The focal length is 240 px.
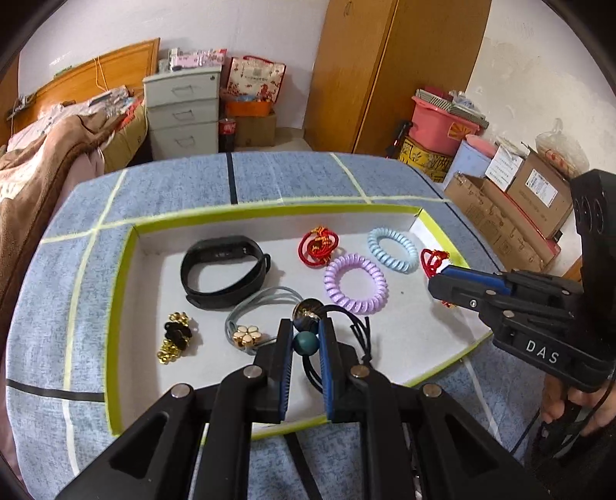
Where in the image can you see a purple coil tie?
(355, 283)

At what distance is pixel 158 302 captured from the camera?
14.5cm

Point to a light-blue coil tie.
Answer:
(392, 250)

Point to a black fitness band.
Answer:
[225, 271]

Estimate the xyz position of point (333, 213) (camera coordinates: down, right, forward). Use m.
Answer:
(-0.044, 0.024, 0.199)

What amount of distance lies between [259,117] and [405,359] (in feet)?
5.002

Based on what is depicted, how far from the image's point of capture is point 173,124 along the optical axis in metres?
0.913

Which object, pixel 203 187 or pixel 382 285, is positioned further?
pixel 203 187

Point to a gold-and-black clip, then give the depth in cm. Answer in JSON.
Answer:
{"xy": [175, 338], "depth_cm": 12.1}

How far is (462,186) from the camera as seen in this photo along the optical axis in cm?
57.9

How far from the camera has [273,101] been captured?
48.91 inches

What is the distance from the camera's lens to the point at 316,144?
138.9 cm

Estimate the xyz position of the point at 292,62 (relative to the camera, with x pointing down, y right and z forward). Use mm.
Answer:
(-1358, -82, 1158)

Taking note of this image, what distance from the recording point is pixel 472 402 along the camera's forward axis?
0.131 m

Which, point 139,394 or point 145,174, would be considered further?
point 145,174

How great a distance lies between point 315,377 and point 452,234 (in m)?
0.256

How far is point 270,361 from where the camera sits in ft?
0.274

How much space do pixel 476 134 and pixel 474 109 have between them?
0.428 feet

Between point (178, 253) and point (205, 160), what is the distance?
0.544 feet

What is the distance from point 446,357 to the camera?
155 mm

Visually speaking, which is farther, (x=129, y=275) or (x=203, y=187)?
(x=203, y=187)

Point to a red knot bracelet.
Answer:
[317, 246]

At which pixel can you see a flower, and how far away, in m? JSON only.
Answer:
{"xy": [250, 330], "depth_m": 0.136}
